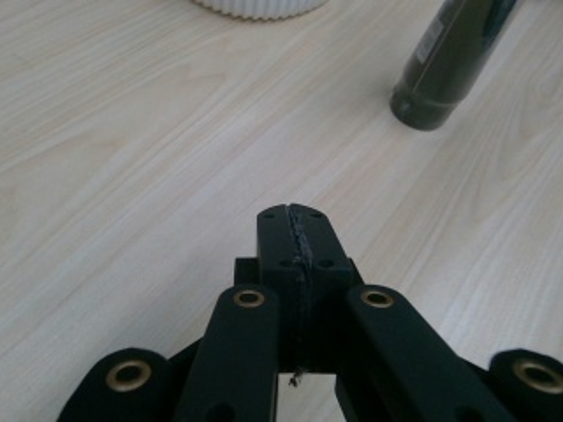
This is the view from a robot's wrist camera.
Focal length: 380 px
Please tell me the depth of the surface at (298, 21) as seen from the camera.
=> 275 millimeters from the camera.
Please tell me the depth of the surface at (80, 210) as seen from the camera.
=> 174 millimeters from the camera.
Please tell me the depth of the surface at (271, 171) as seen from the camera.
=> 204 millimeters from the camera.
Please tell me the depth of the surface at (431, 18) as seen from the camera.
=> 304 millimeters from the camera.
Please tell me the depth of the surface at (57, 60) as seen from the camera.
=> 219 millimeters from the camera.
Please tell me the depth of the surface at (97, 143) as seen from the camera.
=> 194 millimeters from the camera.
